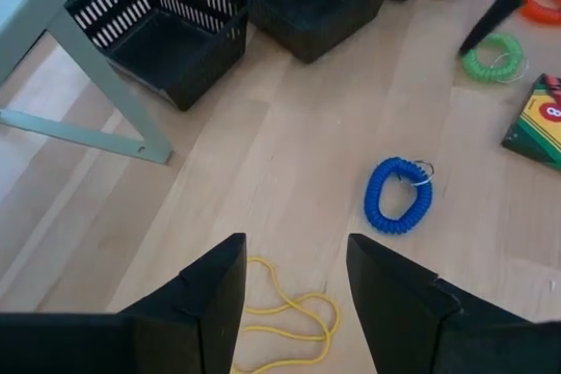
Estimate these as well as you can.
Query: What is the two-direction offset between the gripper axis and the black slotted basket at (172,41)? Give it in inches.
Result: Correction is 4.1 in to the left and 3.2 in up.
Query: how far is the black slotted basket at (172,41) in front of gripper along the direction its pointing
Give it in inches.
Result: Approximately 10.9 in.
